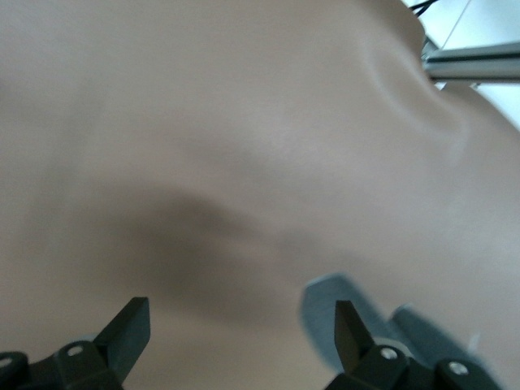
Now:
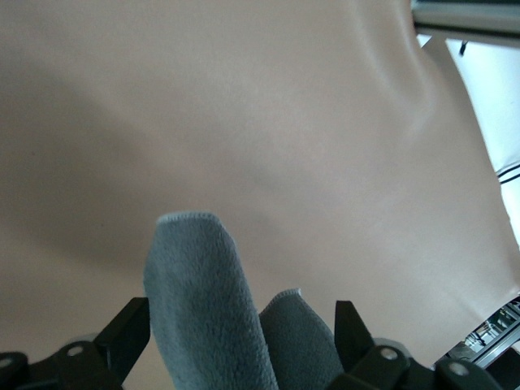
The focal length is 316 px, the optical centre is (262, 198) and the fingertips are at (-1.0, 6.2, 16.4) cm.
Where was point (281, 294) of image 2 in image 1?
[396, 310]
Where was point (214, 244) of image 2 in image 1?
[350, 290]
